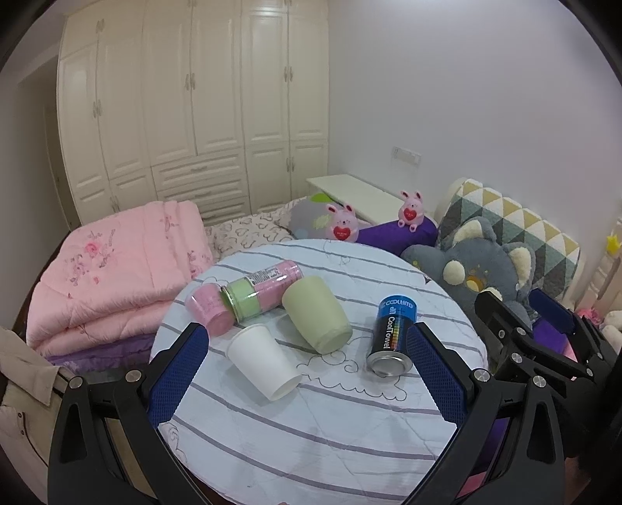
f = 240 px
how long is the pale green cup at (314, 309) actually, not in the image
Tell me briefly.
Around 11.8 cm, longest side.
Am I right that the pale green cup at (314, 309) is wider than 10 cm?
no
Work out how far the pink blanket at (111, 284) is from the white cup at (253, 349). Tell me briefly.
Close to 74.8 cm.
